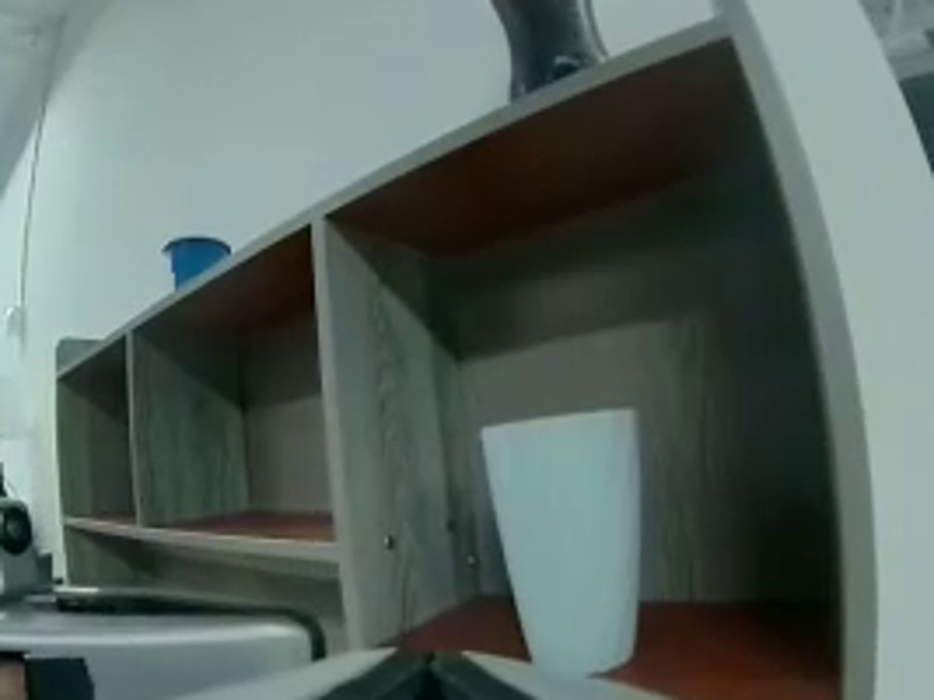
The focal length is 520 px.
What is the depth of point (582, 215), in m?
0.35
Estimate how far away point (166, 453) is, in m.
0.51
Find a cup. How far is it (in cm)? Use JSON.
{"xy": [561, 474], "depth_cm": 22.8}
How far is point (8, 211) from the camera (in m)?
1.78
